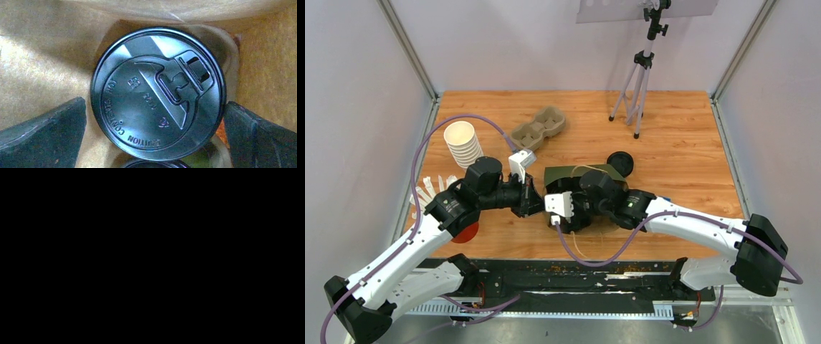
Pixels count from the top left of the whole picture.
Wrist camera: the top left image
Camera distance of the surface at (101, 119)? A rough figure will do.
It's roughly 14 cm from the lens.
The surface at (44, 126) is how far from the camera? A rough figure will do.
10 cm.
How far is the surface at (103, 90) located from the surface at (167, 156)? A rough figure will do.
Best guess: 5 cm.
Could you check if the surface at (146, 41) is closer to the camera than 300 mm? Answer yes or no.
yes
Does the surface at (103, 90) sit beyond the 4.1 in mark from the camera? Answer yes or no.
yes
